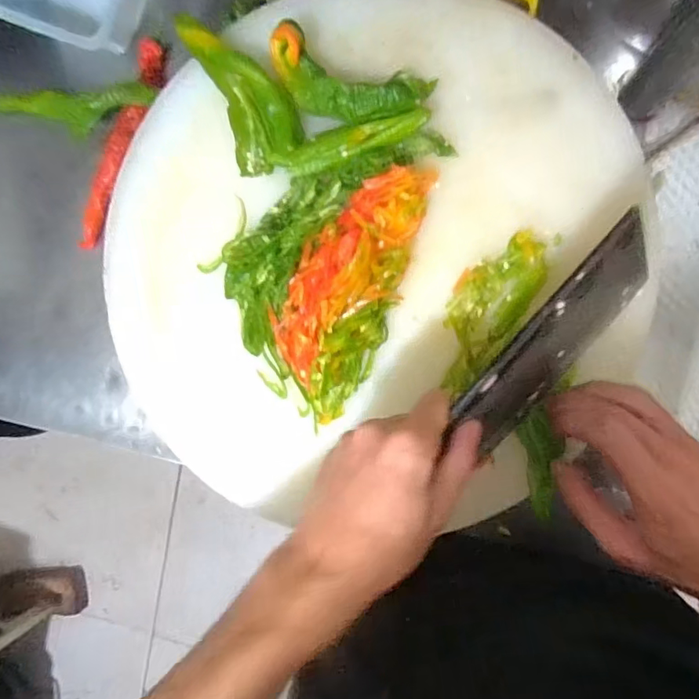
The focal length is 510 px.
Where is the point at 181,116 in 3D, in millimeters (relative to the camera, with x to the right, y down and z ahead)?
(-134, -187, 414)

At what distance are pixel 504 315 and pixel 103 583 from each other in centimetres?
156.9

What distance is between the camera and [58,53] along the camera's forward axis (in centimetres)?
59.2

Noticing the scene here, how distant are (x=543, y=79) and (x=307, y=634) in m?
0.382

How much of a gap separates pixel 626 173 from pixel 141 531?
1.575 metres

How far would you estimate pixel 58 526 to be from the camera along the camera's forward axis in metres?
1.477

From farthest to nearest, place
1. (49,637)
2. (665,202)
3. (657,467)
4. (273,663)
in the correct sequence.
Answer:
(49,637), (665,202), (657,467), (273,663)

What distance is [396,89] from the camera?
36.4cm

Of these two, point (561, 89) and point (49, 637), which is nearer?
point (561, 89)

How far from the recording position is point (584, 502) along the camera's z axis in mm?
326

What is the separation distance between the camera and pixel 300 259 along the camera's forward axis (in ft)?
1.247

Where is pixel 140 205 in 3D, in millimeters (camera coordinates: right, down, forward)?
(-166, -115, 410)

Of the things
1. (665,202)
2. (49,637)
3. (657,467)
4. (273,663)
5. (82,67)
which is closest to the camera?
(273,663)

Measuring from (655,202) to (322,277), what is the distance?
316mm

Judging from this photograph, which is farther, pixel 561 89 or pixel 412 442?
pixel 561 89

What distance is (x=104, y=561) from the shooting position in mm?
1500

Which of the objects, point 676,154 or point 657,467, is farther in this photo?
point 676,154

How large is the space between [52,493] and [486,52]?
1.589 meters

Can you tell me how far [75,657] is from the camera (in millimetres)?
1424

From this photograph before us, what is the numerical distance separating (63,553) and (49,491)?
0.181m

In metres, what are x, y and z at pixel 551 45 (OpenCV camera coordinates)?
(0.143, -0.215, 0.362)

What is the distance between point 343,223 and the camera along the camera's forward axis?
0.376m

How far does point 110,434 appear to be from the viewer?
559mm
